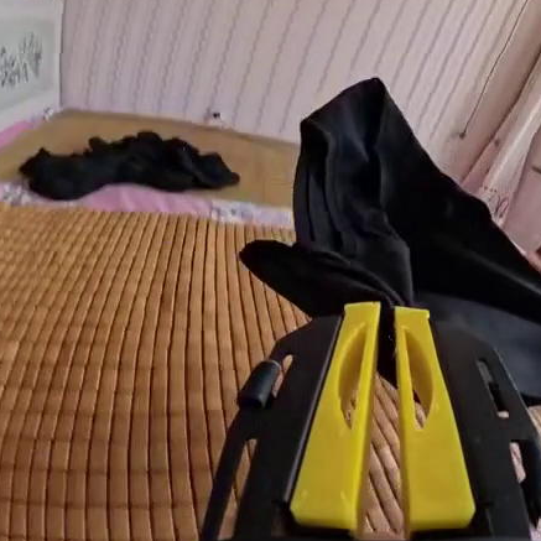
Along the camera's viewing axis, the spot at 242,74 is 1911 mm out.
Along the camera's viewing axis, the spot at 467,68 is 1978 mm out.
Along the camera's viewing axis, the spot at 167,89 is 1898 mm out.
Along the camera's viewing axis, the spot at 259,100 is 2013 mm out.
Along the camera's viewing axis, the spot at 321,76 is 1966 mm out.
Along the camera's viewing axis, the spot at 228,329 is 663 mm out.
